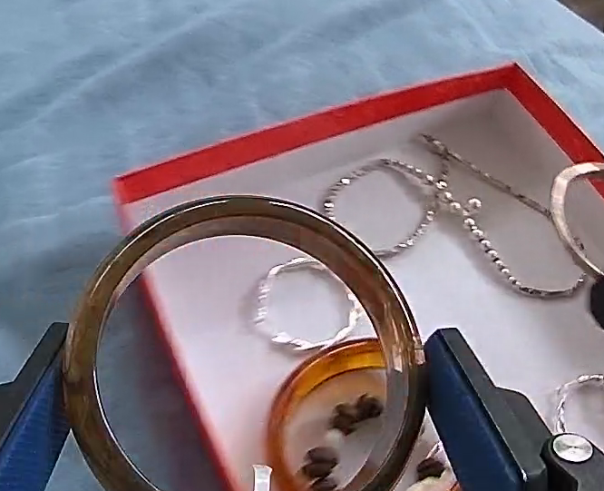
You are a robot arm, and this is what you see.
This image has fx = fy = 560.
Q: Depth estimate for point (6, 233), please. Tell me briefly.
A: From where the picture was taken, point (6, 233) is about 20.9cm away.
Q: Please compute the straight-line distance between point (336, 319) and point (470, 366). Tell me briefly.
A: Point (470, 366) lies at a distance from point (336, 319) of about 11.9cm.
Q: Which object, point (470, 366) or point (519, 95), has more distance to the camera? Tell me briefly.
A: As for point (470, 366) and point (519, 95), the farther away is point (519, 95).
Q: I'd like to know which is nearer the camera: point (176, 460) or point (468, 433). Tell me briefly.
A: In the comparison between point (176, 460) and point (468, 433), the closer to the camera is point (468, 433).
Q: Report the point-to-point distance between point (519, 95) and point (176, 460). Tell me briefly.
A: A string stretched from point (519, 95) to point (176, 460) would measure 22.9cm.
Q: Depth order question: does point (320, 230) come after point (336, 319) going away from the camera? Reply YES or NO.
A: NO.
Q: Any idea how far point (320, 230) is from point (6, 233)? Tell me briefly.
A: Taking depth into account, point (320, 230) and point (6, 233) are 15.3cm apart.
